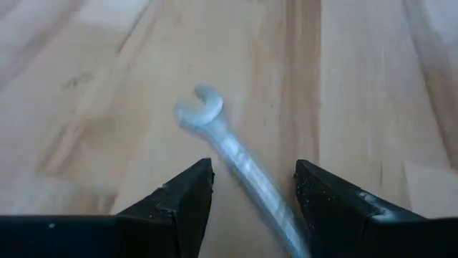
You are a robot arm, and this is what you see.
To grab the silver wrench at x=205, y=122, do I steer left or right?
Left.

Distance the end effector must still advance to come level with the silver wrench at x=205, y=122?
1.7 cm.

